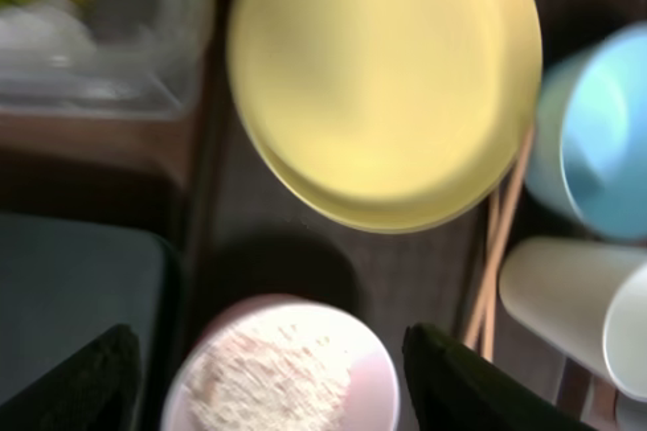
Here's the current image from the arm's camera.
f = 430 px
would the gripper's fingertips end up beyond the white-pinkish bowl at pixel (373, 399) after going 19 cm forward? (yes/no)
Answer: yes
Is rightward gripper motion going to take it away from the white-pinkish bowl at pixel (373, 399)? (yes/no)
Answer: no
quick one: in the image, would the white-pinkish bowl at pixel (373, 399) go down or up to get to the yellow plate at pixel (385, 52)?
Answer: up
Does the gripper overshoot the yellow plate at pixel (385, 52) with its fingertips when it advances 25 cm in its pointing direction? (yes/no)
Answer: yes
